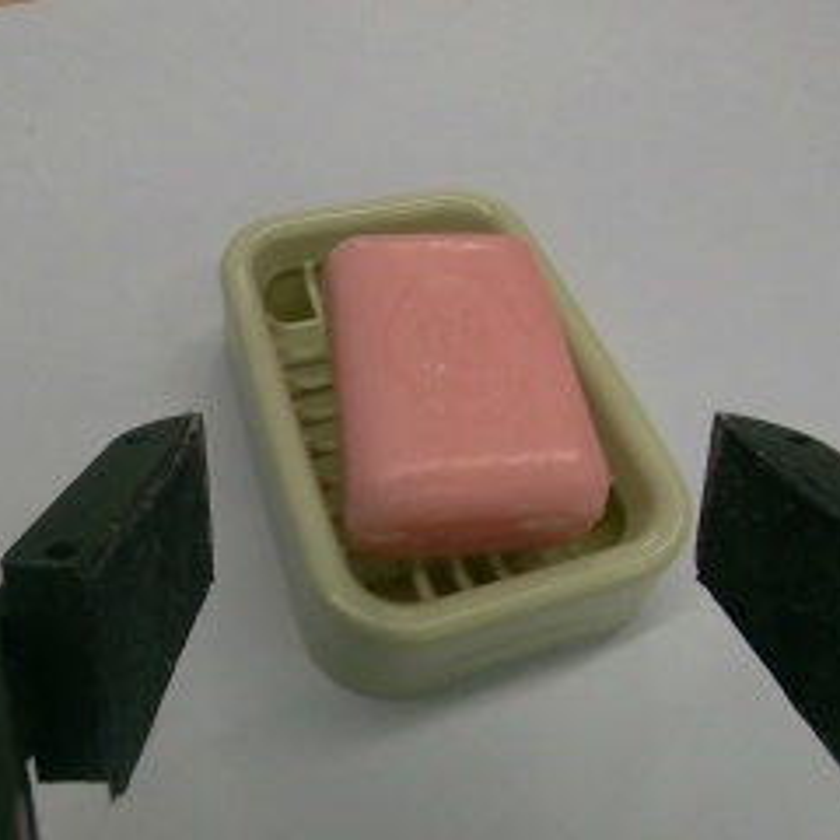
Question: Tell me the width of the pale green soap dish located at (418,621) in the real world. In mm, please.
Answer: About 86mm.

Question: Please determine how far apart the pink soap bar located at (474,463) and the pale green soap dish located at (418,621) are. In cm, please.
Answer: About 3.3cm.

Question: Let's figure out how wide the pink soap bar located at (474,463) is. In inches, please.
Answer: About 2.0in.

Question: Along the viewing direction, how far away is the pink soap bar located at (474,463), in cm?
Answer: About 15.2cm.

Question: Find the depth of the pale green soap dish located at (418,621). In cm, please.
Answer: About 14.3cm.

